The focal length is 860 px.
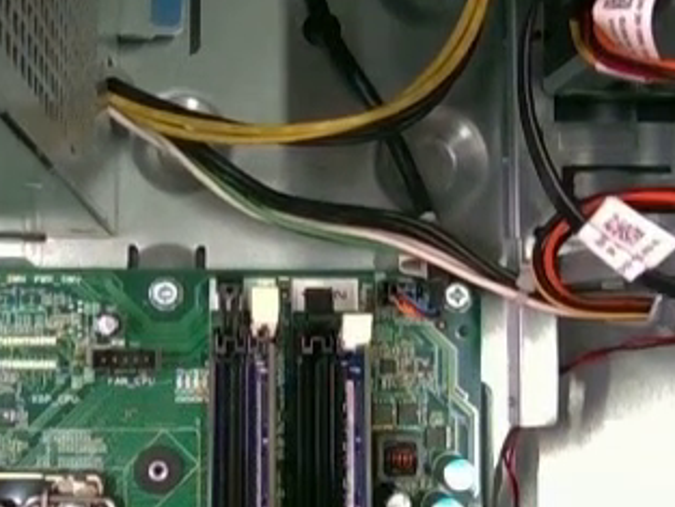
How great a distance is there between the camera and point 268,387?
20.4cm

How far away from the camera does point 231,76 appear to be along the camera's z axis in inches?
8.96

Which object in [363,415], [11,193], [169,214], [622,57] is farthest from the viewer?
[169,214]

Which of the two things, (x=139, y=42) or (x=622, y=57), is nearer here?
(x=622, y=57)

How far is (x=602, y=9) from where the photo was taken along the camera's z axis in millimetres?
175

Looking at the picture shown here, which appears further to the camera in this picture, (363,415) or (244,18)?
(244,18)

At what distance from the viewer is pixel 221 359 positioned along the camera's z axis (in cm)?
20.7

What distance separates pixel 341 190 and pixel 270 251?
0.025 metres

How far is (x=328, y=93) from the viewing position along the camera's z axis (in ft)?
0.756

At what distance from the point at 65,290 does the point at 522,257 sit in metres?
0.117

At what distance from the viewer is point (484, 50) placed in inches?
9.39

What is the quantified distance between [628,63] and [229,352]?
107 mm

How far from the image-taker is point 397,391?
0.215m

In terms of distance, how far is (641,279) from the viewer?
163mm

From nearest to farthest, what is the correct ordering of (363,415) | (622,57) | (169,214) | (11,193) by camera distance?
(11,193) < (622,57) < (363,415) < (169,214)

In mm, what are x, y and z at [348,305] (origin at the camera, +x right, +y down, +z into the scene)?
(2, 13, 215)

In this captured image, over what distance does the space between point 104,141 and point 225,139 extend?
2.9 centimetres

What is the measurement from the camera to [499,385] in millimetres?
228

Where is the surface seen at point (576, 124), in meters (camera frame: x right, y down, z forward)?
(0.062, -0.034, 0.234)

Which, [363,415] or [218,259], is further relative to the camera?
[218,259]

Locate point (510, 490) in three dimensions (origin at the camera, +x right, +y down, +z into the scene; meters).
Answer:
(0.045, 0.062, 0.228)

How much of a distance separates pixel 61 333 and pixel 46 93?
0.096 m

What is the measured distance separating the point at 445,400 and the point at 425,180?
5.8 centimetres
